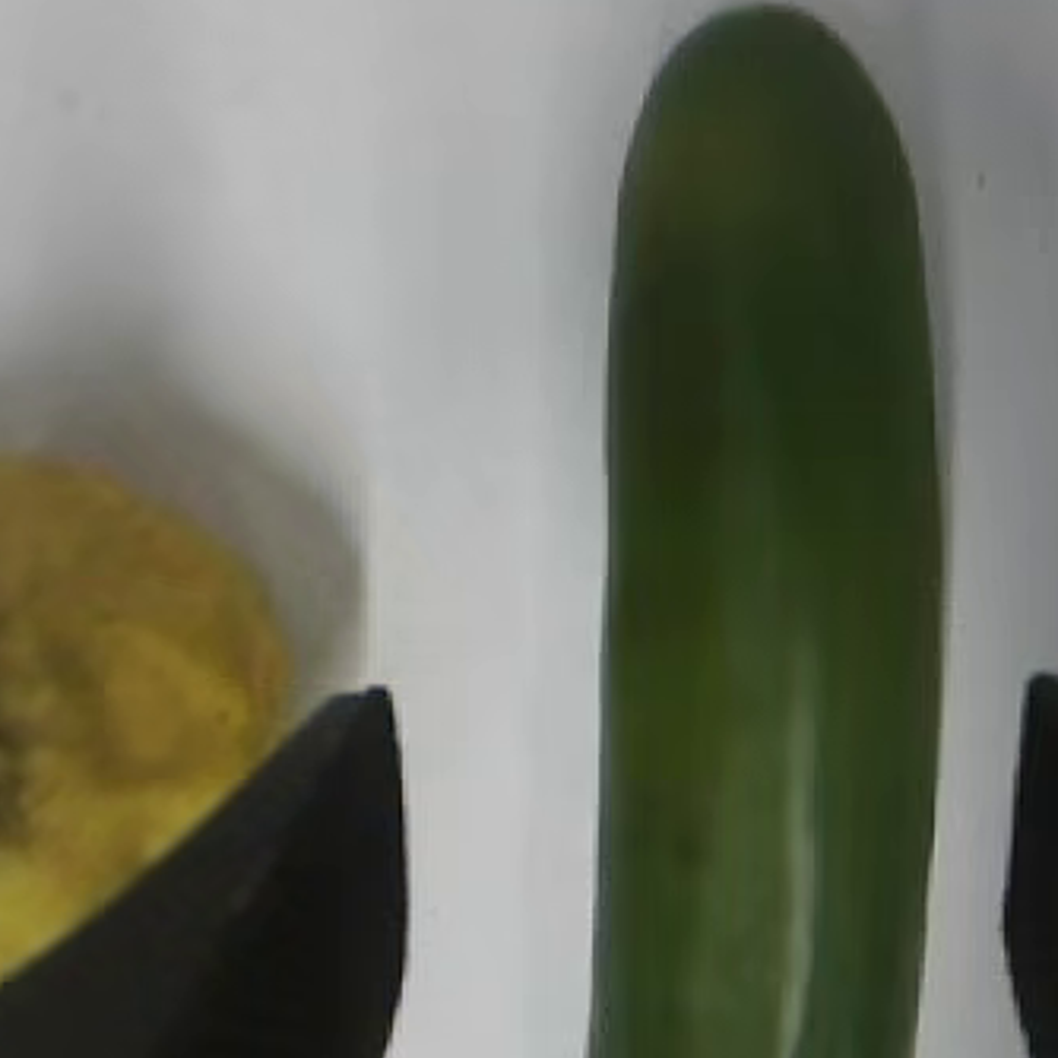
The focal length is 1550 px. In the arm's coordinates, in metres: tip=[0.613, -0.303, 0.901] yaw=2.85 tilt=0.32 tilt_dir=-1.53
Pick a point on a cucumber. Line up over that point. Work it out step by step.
Cucumber: at (771, 559)
Spot straight below the gripper: (751, 622)
Error right in the image ≈ 0.002 m
Error up in the image ≈ 0.008 m
Image right, in the arm's axes = (cos(yaw), sin(yaw)) = (cos(2.85), sin(2.85)) = (-0.958, 0.287)
Image up, in the arm's axes = (-sin(yaw), cos(yaw)) = (-0.287, -0.958)
Move = error right · image right + error up · image up = 0.002 · (-0.958, 0.287) + 0.008 · (-0.287, -0.958) = (-0.004, -0.007) m
New position = tip + move = (0.613, -0.303) + (-0.004, -0.007) = (0.609, -0.310) m
Distance to move = √((-0.004)² + (-0.007)²) = 0.008 m
Lined up to begin with (within 0.02 m)? 0.008 < 0.02, so yes
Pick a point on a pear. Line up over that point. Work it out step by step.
Pear: at (4, 704)
Spot straight below the gripper: (751, 622)
Error right in the image ≈ -0.082 m
Error up in the image ≈ -0.007 m
Image right, in the arm's axes = (cos(yaw), sin(yaw)) = (cos(2.85), sin(2.85)) = (-0.958, 0.287)
Image up, in the arm's axes = (-sin(yaw), cos(yaw)) = (-0.287, -0.958)
Move = error right · image right + error up · image up = -0.082 · (-0.958, 0.287) + (-0.007) · (-0.287, -0.958) = (0.081, -0.017) m
New position = tip + move = (0.613, -0.303) + (0.081, -0.017) = (0.694, -0.320) m
Distance to move = √(0.081² + (-0.017)²) = 0.083 m
Lined up to begin with (within 0.02 m)? 0.083 ≥ 0.02, so no
